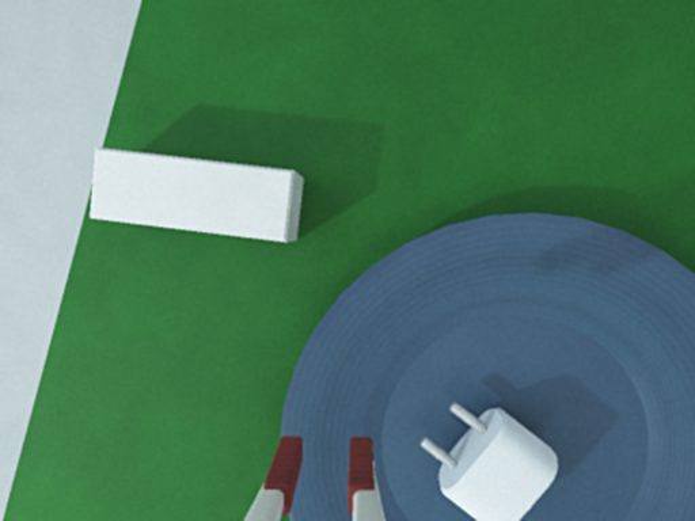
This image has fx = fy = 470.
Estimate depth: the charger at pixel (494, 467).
179mm.
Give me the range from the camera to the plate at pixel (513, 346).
201mm.
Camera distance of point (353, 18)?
199mm.
